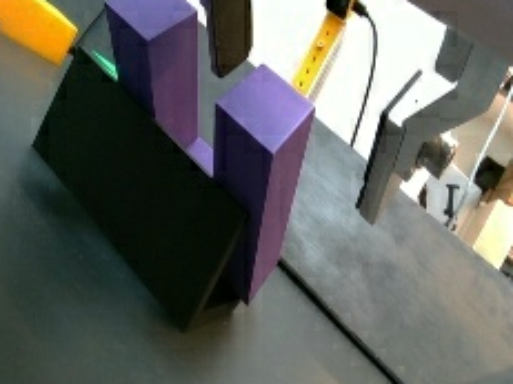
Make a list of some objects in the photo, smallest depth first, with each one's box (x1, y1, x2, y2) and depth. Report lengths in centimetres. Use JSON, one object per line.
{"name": "purple U-shaped block", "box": [213, 64, 313, 304], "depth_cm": 13.5}
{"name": "yellow plastic object", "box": [293, 11, 346, 100], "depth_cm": 59.1}

